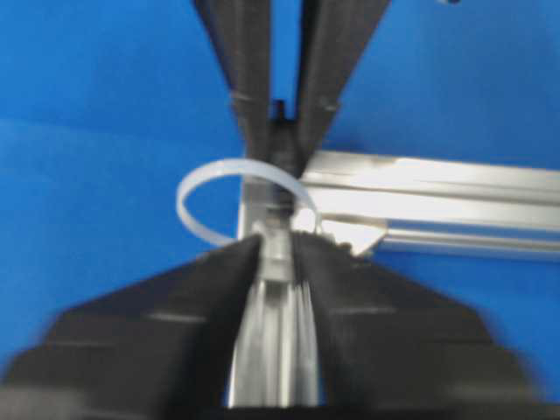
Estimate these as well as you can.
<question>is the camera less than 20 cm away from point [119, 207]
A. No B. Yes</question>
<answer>A</answer>
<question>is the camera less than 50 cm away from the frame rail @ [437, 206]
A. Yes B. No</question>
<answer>A</answer>
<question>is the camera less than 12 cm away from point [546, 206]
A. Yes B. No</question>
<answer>B</answer>
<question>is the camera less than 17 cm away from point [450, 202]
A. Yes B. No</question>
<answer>B</answer>
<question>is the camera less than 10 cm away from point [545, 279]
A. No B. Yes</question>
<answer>A</answer>
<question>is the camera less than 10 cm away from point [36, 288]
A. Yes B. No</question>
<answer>B</answer>
